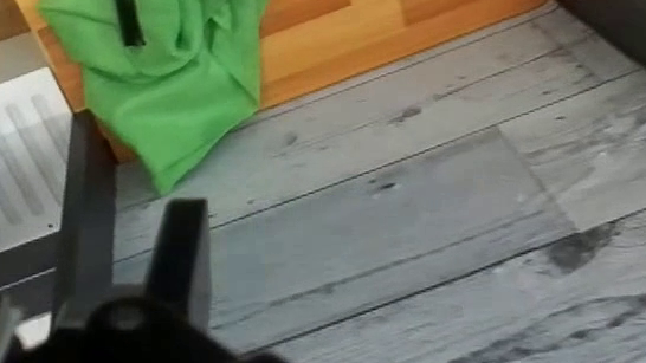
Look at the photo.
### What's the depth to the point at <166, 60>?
51.5cm.

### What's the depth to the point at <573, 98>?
48.4cm.

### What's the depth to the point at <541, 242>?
40.0cm.

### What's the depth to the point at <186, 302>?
12.3cm.

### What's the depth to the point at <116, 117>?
52.1cm.

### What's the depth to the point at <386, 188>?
47.2cm.

